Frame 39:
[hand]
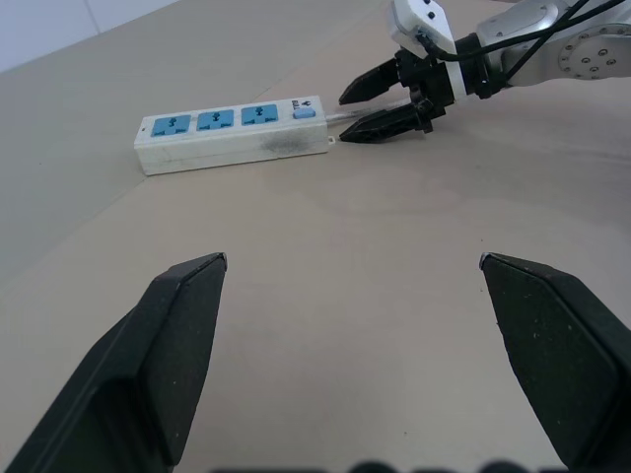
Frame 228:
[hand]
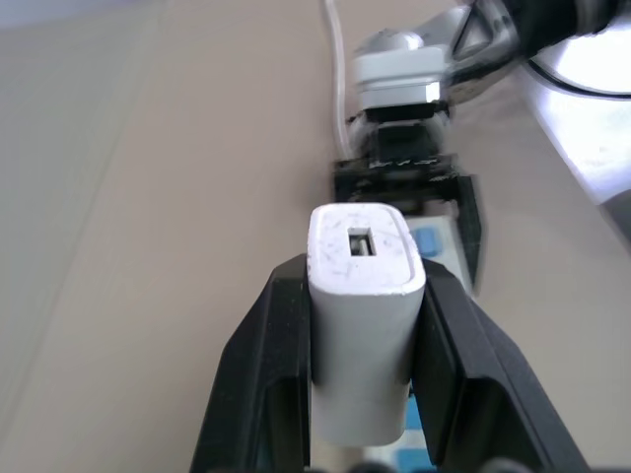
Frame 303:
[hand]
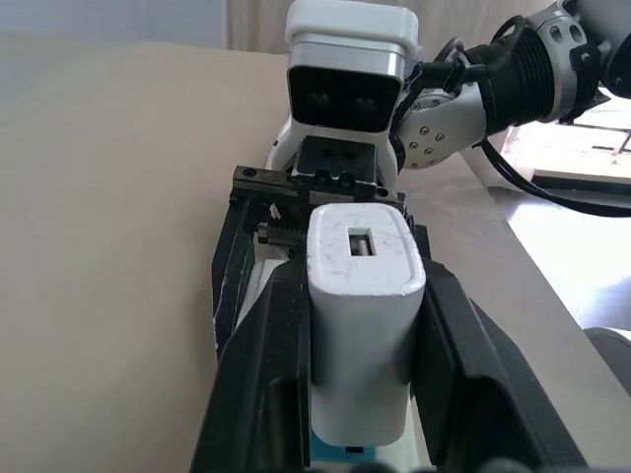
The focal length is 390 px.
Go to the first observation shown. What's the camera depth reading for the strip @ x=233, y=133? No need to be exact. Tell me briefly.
Estimated at 347 millimetres.

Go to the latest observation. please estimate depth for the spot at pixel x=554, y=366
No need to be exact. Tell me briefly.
Around 182 millimetres.

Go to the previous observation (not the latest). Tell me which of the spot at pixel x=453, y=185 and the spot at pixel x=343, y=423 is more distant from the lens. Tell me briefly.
Farther: the spot at pixel x=453, y=185

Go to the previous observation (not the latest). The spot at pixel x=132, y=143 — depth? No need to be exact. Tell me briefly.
391 millimetres, roughly.

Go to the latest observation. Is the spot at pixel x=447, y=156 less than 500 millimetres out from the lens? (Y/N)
Y.

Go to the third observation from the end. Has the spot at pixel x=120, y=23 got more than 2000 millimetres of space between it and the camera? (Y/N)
N.

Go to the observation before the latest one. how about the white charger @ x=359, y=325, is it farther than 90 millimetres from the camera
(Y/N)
N.

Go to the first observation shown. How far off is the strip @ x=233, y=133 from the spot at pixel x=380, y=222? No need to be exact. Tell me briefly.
Approximately 156 millimetres.

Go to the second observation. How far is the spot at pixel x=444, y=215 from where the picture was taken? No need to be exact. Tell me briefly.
246 millimetres.

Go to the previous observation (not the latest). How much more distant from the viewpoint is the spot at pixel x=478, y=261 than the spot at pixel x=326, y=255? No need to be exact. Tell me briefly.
The spot at pixel x=478, y=261 is 146 millimetres farther back.

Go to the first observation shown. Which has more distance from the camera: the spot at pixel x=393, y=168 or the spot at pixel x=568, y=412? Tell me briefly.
It's the spot at pixel x=393, y=168.

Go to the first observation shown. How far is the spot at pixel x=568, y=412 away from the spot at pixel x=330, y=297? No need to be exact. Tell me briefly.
I'd say 184 millimetres.

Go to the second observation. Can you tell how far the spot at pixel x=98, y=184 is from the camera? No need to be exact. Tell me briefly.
The spot at pixel x=98, y=184 sits about 361 millimetres away.

